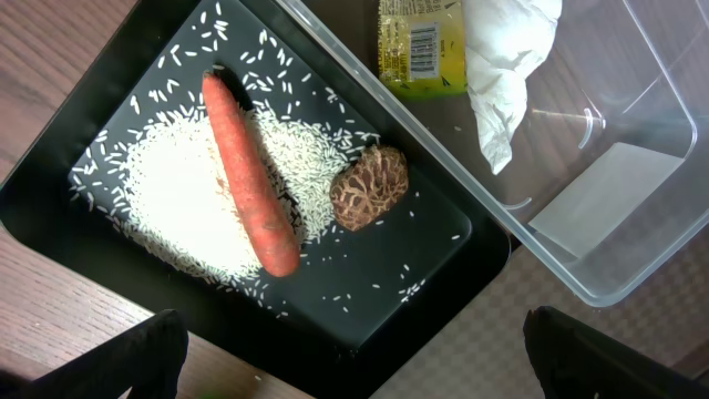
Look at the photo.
Before I go further, how long is the carrot at 261,215? [millimeters]
132
the carrot at 261,215 broader than 40 mm
True or false?
False
what depth is the black tray at 334,350 at
[millimeters]
309
